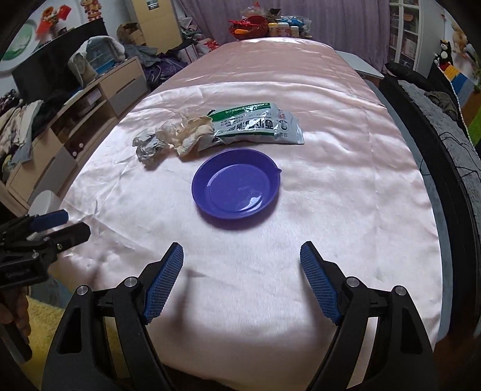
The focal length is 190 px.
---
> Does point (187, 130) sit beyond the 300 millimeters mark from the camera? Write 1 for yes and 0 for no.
0
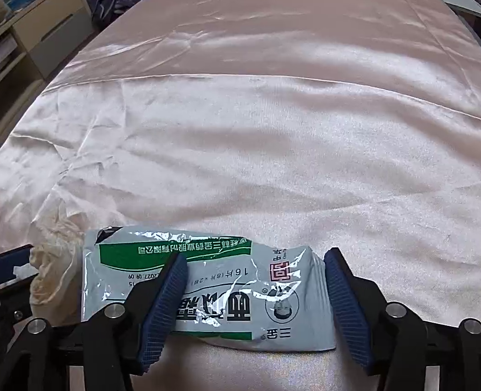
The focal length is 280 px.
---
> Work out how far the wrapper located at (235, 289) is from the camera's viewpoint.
104 millimeters
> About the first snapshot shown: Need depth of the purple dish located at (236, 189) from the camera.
169 millimeters
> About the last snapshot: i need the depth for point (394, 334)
64 millimeters
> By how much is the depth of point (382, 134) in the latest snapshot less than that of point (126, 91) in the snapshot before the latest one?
1004 millimeters
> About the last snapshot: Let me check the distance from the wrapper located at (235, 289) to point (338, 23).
267 millimeters
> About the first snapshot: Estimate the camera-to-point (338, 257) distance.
120 millimeters
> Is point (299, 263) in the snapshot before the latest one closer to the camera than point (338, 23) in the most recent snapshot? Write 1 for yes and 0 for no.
1
